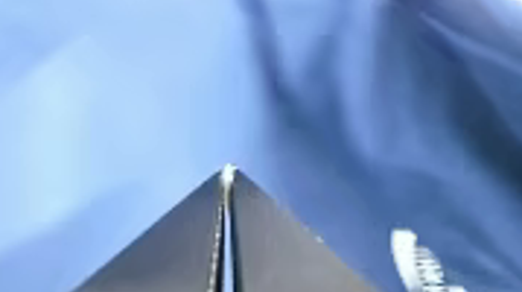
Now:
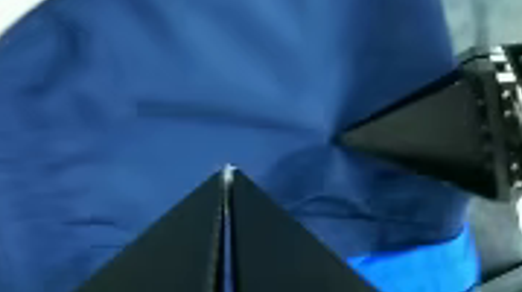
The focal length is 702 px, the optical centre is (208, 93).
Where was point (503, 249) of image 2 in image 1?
out of view
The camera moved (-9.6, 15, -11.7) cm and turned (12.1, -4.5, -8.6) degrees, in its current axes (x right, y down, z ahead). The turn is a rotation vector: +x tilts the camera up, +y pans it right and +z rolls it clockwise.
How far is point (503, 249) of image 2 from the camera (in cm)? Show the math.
Match in image 1: out of view, so can't triangulate
Depth by eye ≈ 41.4 cm
